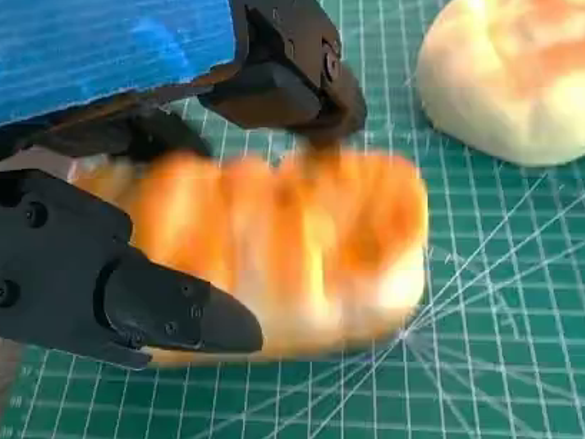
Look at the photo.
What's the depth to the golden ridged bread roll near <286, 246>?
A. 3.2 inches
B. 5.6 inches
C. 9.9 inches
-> B.
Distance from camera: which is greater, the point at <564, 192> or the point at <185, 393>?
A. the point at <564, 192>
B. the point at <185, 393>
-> A.
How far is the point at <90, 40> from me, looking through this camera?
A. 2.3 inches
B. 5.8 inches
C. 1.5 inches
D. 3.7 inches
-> A.
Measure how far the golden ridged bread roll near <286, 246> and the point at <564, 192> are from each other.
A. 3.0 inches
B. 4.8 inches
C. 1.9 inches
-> B.
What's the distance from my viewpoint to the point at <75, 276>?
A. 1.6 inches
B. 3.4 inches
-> B.
